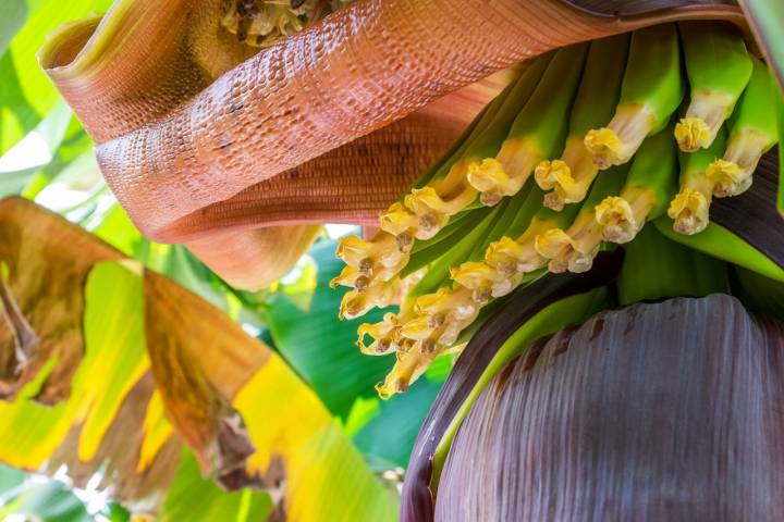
What's the grasp width for the tubular yellow flower near (621, 135)? Roughly is fine.
It measures about 0.02m.
longest dimension the banana fruit bunch near (561, 182)
Roughly is fine.
It comes to about 0.24m.
At what distance from the camera does the tubular yellow flower near (621, 135) appear? Roughly is fine.
The camera is 0.63m from the tubular yellow flower near (621, 135).
